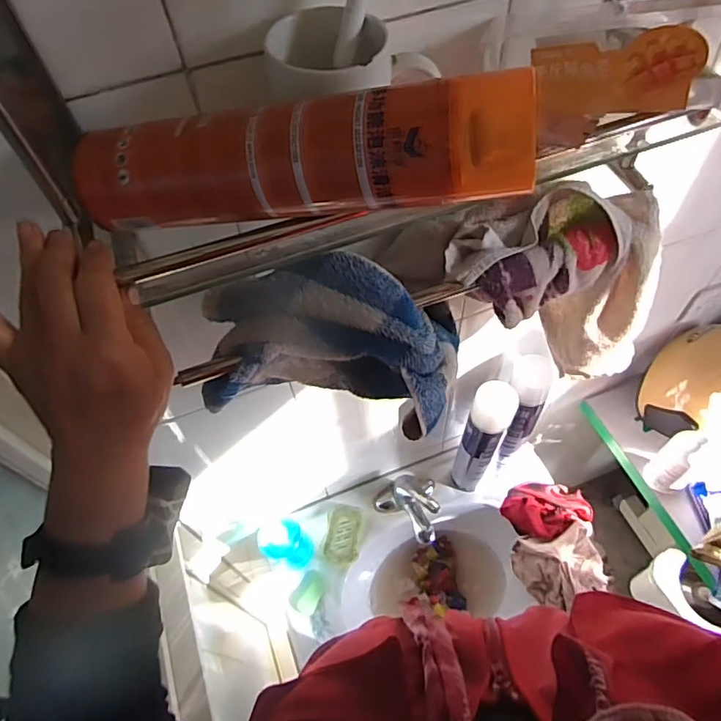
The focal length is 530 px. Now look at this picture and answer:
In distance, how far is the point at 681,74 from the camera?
13.72 inches

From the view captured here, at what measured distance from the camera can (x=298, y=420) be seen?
3.176ft

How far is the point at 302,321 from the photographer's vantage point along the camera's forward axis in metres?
0.42

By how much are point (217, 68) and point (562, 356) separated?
48.1 centimetres

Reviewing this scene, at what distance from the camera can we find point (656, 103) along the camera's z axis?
36.9 centimetres

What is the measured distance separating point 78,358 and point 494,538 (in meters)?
0.96

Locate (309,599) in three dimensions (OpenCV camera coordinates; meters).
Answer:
(-0.092, 0.431, 0.960)

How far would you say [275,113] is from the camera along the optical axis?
29.5 cm

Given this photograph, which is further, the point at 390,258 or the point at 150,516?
the point at 390,258

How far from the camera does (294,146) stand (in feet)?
0.95

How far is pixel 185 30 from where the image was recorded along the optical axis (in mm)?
341

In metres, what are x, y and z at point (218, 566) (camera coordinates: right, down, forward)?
(-0.294, 0.427, 1.107)

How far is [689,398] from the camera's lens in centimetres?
97.3

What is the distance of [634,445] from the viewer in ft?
3.42

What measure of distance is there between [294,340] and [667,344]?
2.892 ft

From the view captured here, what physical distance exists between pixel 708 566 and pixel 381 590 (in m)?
0.57

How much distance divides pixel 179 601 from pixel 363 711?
0.59 metres

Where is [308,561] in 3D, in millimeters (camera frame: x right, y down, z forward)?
(-97, 373, 990)

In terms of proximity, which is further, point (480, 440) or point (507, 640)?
point (480, 440)

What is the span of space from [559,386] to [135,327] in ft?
3.15

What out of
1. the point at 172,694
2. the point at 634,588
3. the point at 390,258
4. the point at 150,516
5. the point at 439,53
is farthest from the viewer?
the point at 634,588

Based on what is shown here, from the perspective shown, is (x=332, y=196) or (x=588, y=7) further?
(x=588, y=7)

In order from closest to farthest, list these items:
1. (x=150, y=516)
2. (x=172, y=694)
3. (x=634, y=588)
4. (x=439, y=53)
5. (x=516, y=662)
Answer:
(x=516, y=662) < (x=150, y=516) < (x=439, y=53) < (x=172, y=694) < (x=634, y=588)
